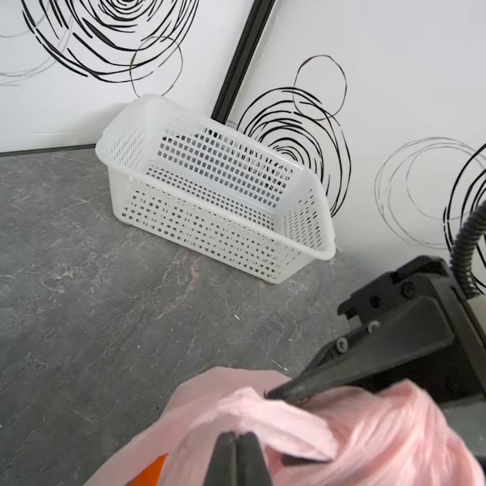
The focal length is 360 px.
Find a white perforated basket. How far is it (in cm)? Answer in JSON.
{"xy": [191, 158], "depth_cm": 66.9}
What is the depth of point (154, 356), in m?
0.394
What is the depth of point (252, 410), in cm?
10.4
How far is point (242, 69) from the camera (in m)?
0.815
